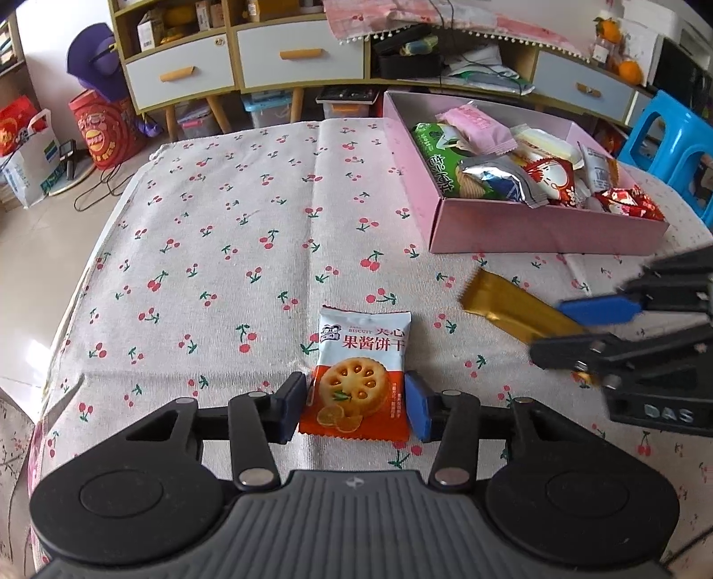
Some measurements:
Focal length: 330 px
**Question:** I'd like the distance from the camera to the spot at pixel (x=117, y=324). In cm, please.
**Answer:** 18.7 centimeters

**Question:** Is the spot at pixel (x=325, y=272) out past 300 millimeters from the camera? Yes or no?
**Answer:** no

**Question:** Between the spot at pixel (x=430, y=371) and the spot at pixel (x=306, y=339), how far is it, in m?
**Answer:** 0.070 meters

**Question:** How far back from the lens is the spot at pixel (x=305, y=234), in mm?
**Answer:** 232 millimeters

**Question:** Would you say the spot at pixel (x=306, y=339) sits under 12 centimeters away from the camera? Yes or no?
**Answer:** no

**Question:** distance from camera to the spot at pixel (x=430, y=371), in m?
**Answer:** 0.170 meters

